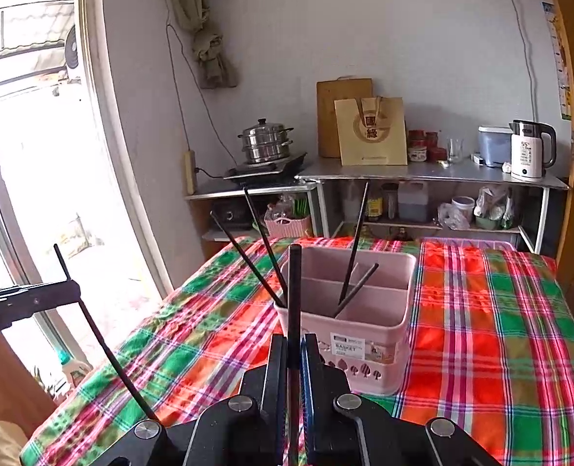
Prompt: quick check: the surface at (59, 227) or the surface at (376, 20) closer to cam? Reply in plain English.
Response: Looks like the surface at (376, 20).

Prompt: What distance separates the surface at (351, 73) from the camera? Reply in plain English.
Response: About 4.7 feet from the camera.

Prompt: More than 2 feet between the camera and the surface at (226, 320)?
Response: No.

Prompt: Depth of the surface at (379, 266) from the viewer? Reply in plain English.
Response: Roughly 1.1 feet.

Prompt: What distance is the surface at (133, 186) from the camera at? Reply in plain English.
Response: Roughly 4.3 feet from the viewpoint.

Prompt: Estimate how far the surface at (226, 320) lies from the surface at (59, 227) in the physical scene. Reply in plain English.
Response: They're about 12.6 feet apart.

